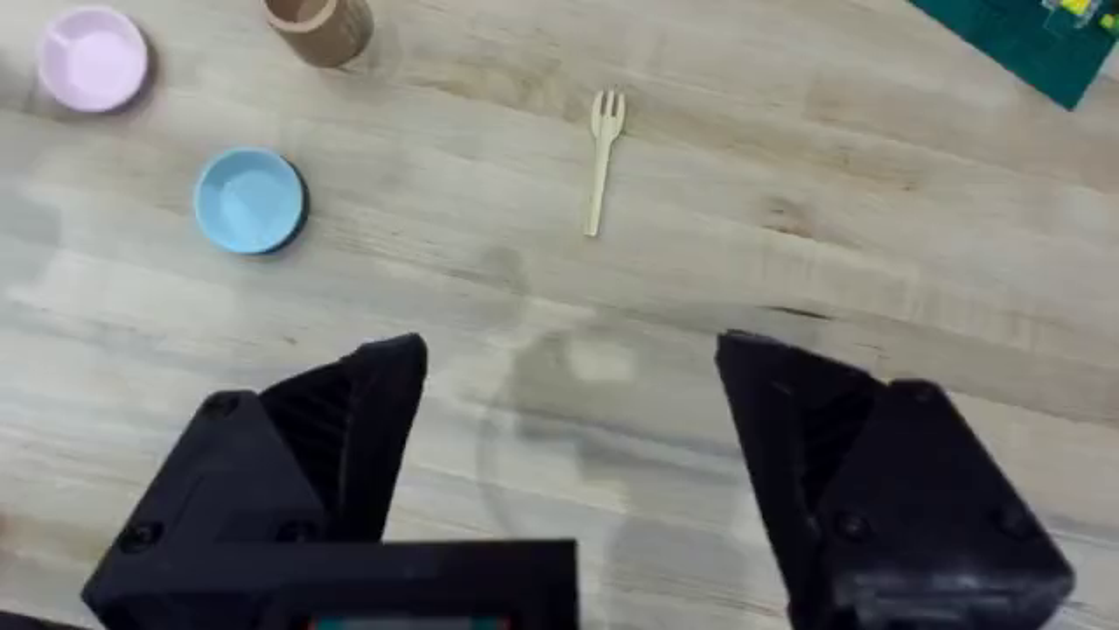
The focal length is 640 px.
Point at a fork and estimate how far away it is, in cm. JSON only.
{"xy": [607, 111], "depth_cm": 49.1}
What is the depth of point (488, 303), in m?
0.488
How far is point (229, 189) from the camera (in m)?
0.479
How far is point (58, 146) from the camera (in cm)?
47.9
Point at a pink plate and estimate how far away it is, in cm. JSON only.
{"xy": [95, 46], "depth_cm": 47.7}
